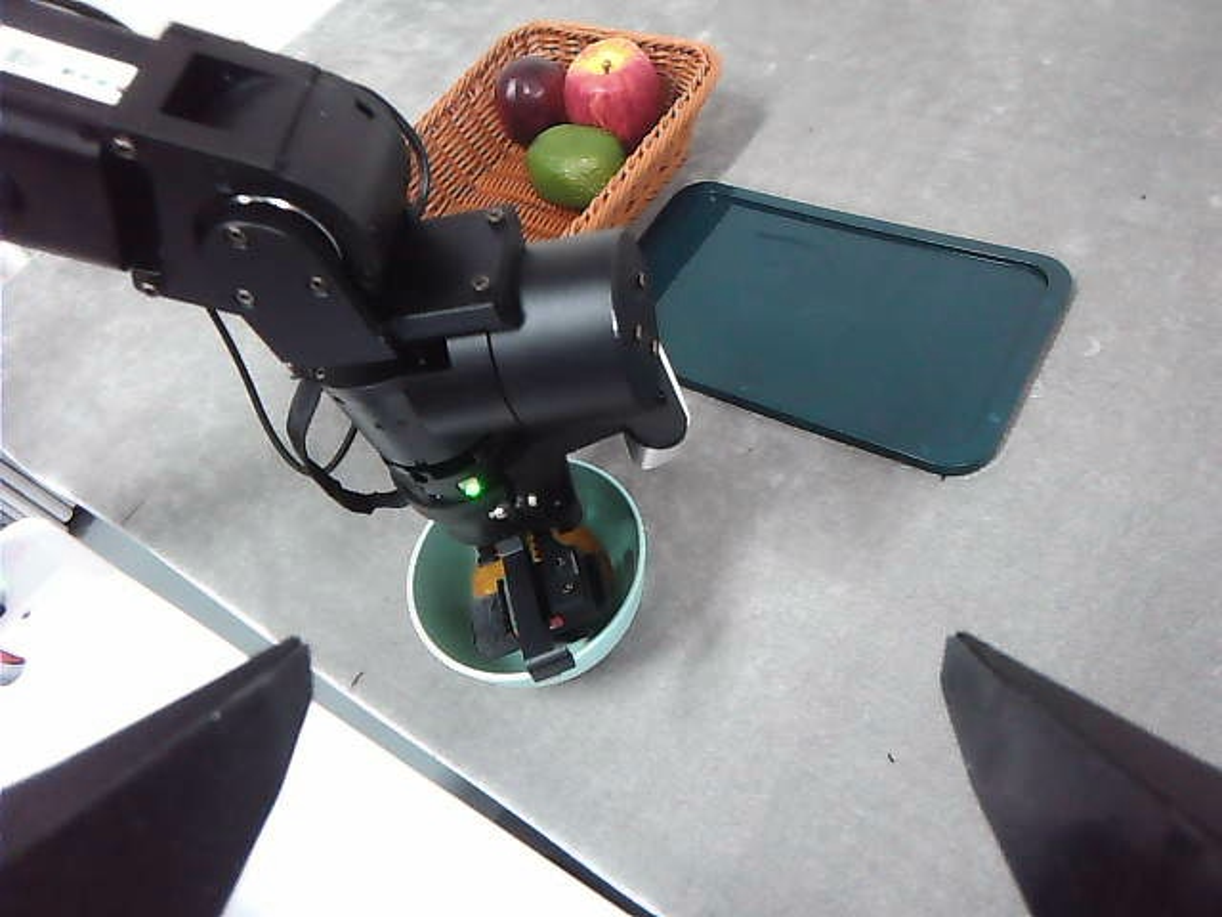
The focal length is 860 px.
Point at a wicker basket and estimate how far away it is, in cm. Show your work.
Location: (480, 155)
Opposite edges: (422, 112), (686, 151)
Size in the image = sqrt((686 - 422)^2 + (151 - 112)^2) = 267 px
True size ≈ 19.7 cm
Depth = focal length * true size / size in the image = 860 * 19.7 / 267 = 63.5 cm
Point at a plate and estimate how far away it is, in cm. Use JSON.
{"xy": [850, 325], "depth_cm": 52.0}
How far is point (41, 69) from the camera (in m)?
0.20
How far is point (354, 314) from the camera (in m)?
0.24
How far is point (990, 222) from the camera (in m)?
0.55
